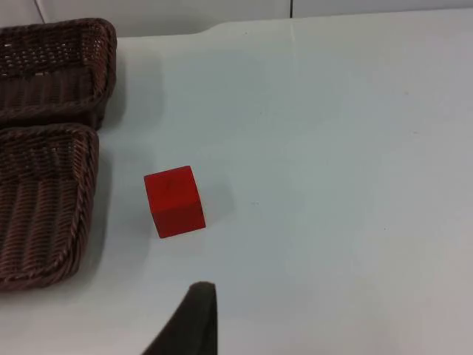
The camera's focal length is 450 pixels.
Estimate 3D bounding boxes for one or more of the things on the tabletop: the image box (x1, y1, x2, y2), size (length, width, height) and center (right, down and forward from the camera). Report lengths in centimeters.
red cube: [144, 166, 205, 238]; [4.9, 4.8, 4.8]; [-6.3, 2.8, 46.1] cm

